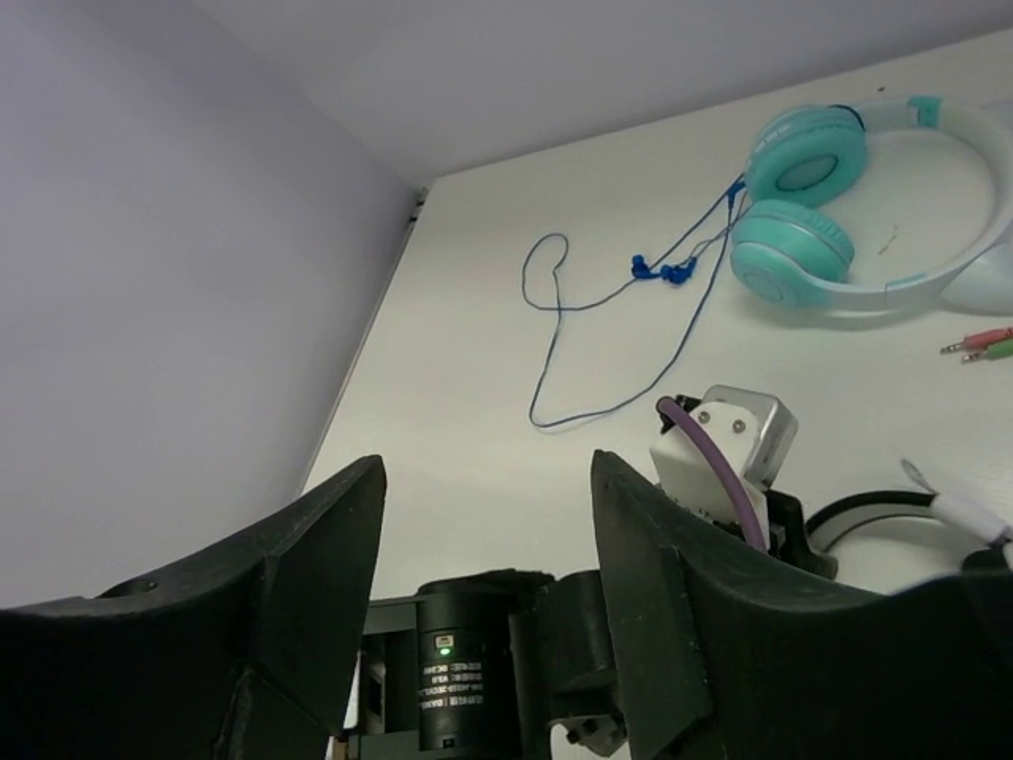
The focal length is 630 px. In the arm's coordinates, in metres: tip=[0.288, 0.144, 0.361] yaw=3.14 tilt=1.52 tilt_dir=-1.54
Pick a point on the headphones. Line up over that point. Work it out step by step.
Headphones: at (793, 254)
Where the gripper would land: (863, 684)
Offset right in the picture ~ 0.060 m (measured in the arm's xy plane; from this camera angle, the point appears left of the landing spot)
Offset up in the picture ~ 0.255 m
Picture right, in the arm's axes = (cos(yaw), sin(yaw)) = (cos(3.14), sin(3.14)) = (-1.000, 0.002)
Picture up, in the arm's axes = (-sin(yaw), cos(yaw)) = (-0.002, -1.000)
Move = offset right * picture right + offset up * picture up = 0.060 * (-1.000, 0.002) + 0.255 * (-0.002, -1.000) = (-0.061, -0.255) m
Target = tip + move = (0.288, 0.144) + (-0.061, -0.255) = (0.227, -0.111) m
Distance to move = sqrt((-0.061)**2 + (-0.255)**2) = 0.262 m
Already lined up (within 0.02 m)? 0.262 >= 0.02, so no
